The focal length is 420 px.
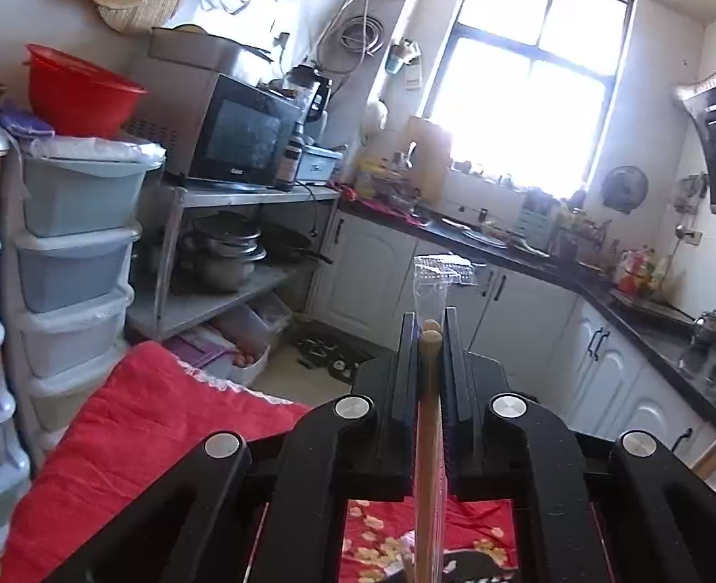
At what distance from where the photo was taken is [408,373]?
9.4 cm

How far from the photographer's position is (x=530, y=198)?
87.78 inches

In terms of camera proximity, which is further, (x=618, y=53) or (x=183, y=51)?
(x=618, y=53)

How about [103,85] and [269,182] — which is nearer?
[103,85]

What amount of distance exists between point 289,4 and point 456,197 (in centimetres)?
144.1

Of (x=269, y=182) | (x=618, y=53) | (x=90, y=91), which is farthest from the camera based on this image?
(x=618, y=53)

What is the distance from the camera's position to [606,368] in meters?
1.280

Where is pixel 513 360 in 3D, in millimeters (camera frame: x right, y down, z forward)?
(750, 356, 1941)

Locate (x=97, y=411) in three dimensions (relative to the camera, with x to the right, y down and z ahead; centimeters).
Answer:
(-34.7, 16.8, 45.9)

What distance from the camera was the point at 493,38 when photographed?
217.5 cm

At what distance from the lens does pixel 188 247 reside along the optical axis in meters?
1.310

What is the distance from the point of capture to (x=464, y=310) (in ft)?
6.325

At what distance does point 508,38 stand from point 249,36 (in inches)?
67.51

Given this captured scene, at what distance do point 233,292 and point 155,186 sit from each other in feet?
1.806

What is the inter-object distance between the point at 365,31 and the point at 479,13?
3.316 ft

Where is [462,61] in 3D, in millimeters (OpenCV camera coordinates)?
(620, -1423, 2254)

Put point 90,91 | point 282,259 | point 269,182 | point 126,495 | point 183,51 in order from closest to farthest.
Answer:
point 126,495, point 90,91, point 183,51, point 269,182, point 282,259

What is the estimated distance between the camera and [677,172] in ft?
6.274

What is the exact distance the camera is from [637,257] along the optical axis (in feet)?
5.958

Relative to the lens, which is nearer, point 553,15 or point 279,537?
point 279,537

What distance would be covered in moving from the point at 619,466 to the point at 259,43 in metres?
1.742

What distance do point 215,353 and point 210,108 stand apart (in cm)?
68.9

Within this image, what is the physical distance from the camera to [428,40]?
219.1 cm
